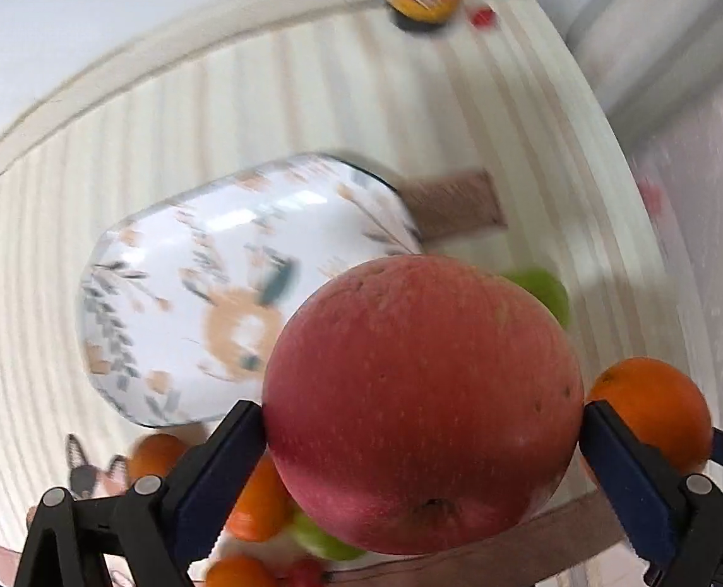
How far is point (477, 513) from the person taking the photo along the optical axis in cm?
8.3

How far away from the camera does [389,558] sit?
0.805 ft

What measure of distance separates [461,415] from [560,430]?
3.0cm

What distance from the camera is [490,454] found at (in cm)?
7.8

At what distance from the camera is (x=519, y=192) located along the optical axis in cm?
26.8

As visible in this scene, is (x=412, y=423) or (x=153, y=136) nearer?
(x=412, y=423)

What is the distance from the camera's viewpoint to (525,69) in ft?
0.916

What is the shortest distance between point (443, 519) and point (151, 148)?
1.181 feet

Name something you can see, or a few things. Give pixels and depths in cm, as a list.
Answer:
- brown label [456,205]: 27.1 cm
- white floral plate [197,289]: 27.3 cm
- red cap [480,15]: 27.1 cm
- big red apple [418,404]: 7.8 cm
- cherry [306,577]: 23.7 cm

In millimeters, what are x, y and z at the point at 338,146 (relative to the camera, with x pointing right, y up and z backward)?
(-20, 113, -284)

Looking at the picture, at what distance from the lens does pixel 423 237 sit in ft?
0.885

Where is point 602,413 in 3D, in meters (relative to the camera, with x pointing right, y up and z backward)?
(0.064, -0.034, -0.087)

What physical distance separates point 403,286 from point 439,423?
3.3 centimetres

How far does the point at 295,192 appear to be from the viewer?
0.263 m

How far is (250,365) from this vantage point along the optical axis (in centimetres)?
26.3

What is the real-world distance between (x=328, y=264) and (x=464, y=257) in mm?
96

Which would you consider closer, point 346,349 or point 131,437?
point 346,349

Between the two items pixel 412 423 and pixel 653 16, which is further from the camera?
pixel 653 16
